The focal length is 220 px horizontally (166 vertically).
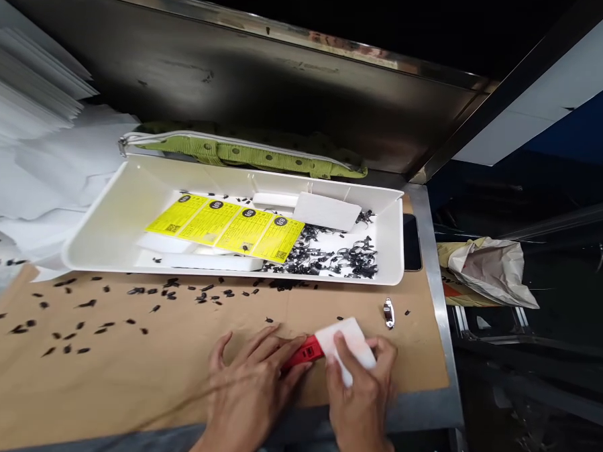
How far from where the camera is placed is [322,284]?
13.52 inches

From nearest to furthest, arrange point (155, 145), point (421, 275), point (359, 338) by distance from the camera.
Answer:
1. point (359, 338)
2. point (155, 145)
3. point (421, 275)

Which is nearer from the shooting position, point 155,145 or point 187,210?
point 155,145

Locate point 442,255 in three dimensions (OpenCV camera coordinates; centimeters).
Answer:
(42.3, 11.7, 57.9)

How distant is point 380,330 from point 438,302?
0.12 meters

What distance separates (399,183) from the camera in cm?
45.5

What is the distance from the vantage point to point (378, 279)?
1.090ft

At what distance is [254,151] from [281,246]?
17.4cm

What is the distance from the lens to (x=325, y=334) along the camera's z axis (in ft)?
0.92

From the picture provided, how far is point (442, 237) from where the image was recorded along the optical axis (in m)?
1.03

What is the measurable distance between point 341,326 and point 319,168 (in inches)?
11.31

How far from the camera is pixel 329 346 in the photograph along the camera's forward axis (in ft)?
0.90

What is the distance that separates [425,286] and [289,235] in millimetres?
258

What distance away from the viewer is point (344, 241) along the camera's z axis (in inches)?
14.64

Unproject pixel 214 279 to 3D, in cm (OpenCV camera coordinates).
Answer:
(-12.0, 10.3, 35.6)

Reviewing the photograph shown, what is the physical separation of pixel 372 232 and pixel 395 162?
211 mm

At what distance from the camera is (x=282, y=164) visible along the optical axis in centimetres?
31.4

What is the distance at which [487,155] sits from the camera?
37.1cm

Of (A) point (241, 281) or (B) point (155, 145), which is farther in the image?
(A) point (241, 281)

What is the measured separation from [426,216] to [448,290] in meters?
0.56

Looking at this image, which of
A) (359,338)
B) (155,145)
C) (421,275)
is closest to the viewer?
(359,338)

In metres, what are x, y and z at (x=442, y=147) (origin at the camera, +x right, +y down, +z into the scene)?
(0.253, -0.190, 0.349)

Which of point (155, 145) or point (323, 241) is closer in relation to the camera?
point (155, 145)
